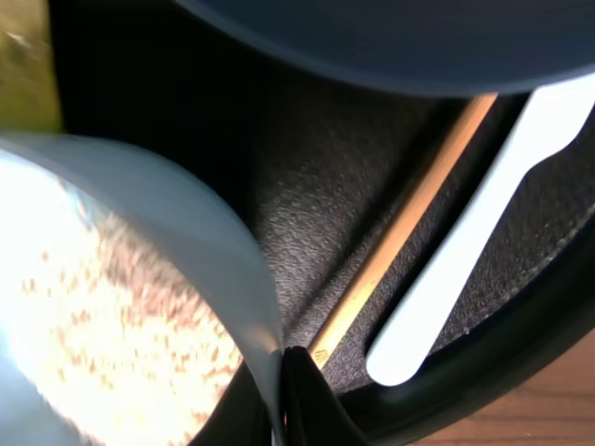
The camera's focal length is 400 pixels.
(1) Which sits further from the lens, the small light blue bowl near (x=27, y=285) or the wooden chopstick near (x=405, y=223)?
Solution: the wooden chopstick
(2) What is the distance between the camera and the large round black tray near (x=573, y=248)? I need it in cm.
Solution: 15.6 cm
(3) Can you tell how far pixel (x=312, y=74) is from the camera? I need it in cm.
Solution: 12.7 cm
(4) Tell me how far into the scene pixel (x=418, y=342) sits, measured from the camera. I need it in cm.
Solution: 15.7 cm
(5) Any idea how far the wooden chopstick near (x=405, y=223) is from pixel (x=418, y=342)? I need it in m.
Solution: 0.049 m
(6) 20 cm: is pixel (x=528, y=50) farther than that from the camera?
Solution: no
